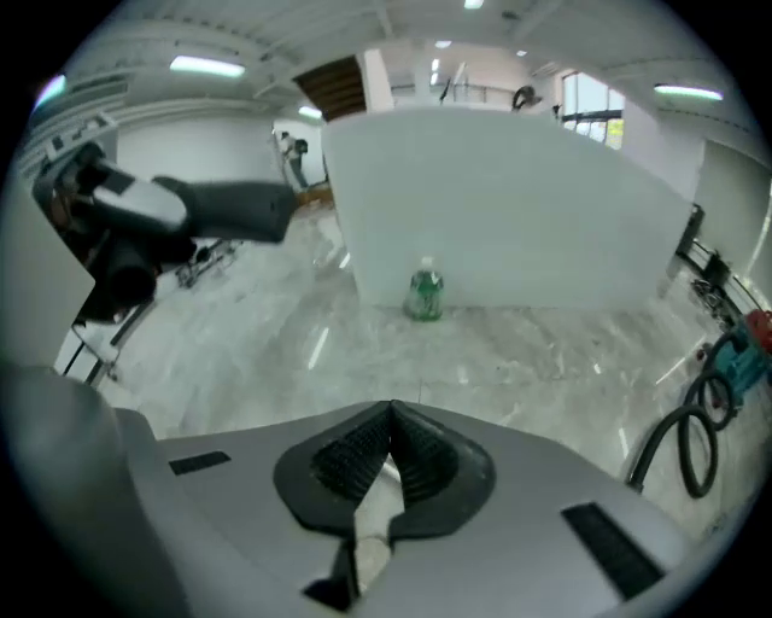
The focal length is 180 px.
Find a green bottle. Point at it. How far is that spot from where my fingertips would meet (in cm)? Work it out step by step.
Where the fingertips would meet: pixel (378, 395), depth ≈ 10.7 cm
Green bottle: pixel (422, 305), depth ≈ 56.3 cm
Forward = object depth − fingertip depth = 56.3 − 10.7 = 45.6 cm
Right of the fingertips ≈ 10.9 cm
Down from the fingertips ≈ -6.2 cm
Distance = √(forward² + right² + down²) = √(45.6² + 10.9² + (-6.2)²) = 47.3 cm
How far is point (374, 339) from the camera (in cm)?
57.9
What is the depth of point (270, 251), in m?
1.44
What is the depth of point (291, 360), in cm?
55.2
